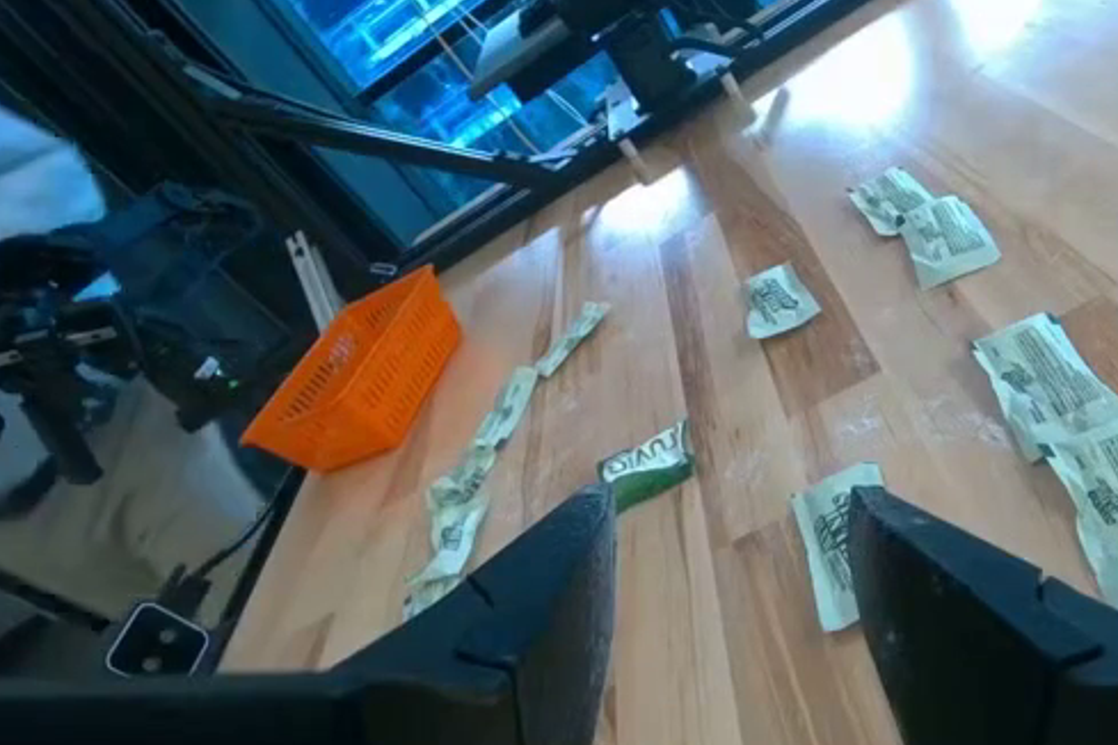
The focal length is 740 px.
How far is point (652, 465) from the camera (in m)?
0.33
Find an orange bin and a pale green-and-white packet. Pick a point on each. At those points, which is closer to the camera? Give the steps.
Orange bin: at (341, 410), depth ~ 47.1 cm
Pale green-and-white packet: at (949, 243), depth ~ 33.5 cm
Depths: 33.5 < 47.1
Closer to the camera: pale green-and-white packet
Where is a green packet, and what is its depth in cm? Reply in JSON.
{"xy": [645, 467], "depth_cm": 33.1}
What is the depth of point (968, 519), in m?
0.23
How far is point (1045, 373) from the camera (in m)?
0.25
